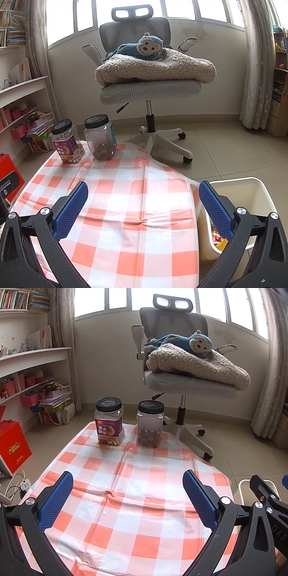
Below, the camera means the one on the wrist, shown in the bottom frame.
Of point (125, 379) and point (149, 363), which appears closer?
point (149, 363)

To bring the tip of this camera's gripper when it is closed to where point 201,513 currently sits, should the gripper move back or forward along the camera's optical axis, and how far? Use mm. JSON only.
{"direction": "back", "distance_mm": 57}

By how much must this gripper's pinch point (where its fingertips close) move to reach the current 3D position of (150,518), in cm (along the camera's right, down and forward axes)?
(3.8, 17.7, 16.1)

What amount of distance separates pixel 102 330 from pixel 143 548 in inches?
60.27

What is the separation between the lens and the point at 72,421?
1.254 m

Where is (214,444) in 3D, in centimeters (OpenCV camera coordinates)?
(57.7, 10.2, 101.5)

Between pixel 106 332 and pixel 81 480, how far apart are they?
4.278ft

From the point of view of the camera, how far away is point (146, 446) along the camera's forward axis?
53.6 cm

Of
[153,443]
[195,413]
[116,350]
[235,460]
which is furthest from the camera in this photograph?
[195,413]

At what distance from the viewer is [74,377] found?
1.194m

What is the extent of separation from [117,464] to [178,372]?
1.495 ft

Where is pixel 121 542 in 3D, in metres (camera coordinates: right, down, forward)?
(-0.042, 0.248, 0.230)

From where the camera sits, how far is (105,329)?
1.012m

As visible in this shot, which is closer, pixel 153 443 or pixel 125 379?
pixel 153 443

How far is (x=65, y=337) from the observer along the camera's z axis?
0.938 metres

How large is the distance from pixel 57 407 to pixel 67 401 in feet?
0.440

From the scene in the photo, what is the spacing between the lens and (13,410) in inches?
33.47

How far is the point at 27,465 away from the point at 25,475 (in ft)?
0.339

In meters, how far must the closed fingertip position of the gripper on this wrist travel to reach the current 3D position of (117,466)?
0.328

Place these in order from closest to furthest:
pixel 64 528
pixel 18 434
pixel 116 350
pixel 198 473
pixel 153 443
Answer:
pixel 64 528 < pixel 198 473 < pixel 153 443 < pixel 18 434 < pixel 116 350

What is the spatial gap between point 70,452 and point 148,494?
1.133 ft

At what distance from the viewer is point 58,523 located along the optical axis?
236 mm

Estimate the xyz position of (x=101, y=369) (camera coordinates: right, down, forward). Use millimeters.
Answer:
(-412, -635, 1226)

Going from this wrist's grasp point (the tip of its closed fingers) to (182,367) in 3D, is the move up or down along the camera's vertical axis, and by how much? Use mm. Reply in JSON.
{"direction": "up", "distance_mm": 308}

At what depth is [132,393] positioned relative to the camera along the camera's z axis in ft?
4.433

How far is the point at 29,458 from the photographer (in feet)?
2.470

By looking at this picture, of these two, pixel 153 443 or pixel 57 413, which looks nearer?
pixel 153 443
